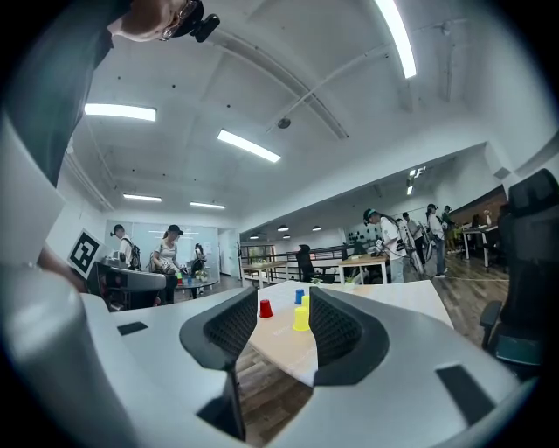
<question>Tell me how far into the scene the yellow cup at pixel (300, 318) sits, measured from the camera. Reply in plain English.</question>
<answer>By my estimate, the yellow cup at pixel (300, 318) is 0.43 m from the camera.</answer>
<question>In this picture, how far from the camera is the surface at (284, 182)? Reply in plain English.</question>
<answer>From the viewpoint of this photo, the surface at (284, 182) is 4.06 m away.</answer>
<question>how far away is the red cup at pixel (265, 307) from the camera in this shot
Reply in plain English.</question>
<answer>The distance from the camera to the red cup at pixel (265, 307) comes out to 0.58 m.</answer>
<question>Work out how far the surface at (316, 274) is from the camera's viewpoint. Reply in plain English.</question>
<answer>The estimated depth of the surface at (316, 274) from the camera is 2.31 m.</answer>
